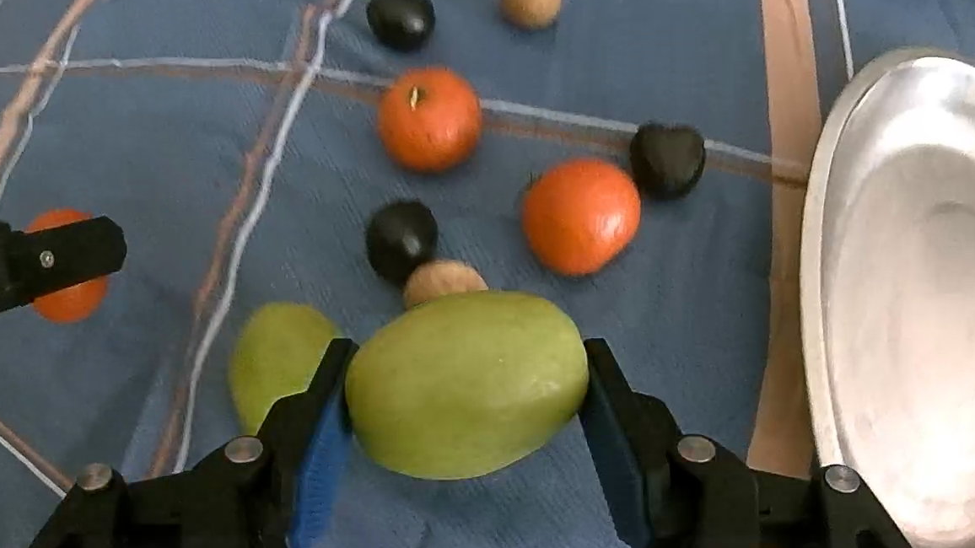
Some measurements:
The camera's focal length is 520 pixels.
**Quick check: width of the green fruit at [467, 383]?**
About 5.0 centimeters, judging by the image.

